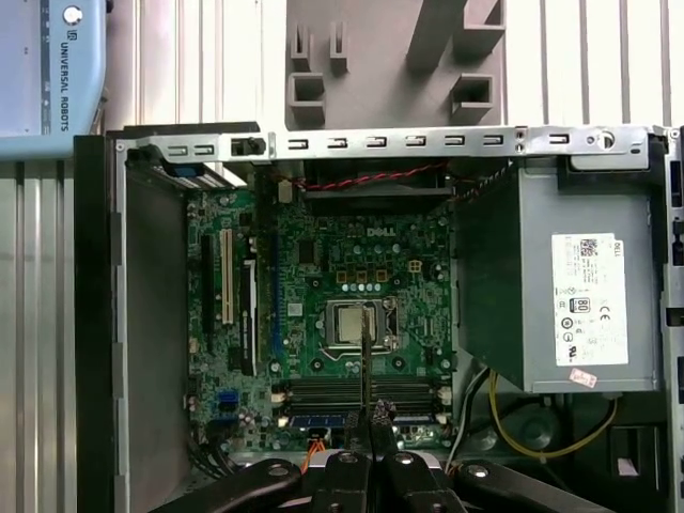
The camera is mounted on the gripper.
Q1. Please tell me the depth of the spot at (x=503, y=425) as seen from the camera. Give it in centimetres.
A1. 39.7 centimetres

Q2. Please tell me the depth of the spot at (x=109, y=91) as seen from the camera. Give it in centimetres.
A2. 41.3 centimetres

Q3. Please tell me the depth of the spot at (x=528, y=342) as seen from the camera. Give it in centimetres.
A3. 25.0 centimetres

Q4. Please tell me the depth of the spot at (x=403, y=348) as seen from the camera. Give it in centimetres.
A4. 39.2 centimetres

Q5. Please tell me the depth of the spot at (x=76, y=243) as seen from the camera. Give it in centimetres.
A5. 23.7 centimetres

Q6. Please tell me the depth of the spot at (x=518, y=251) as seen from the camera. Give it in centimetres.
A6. 25.5 centimetres

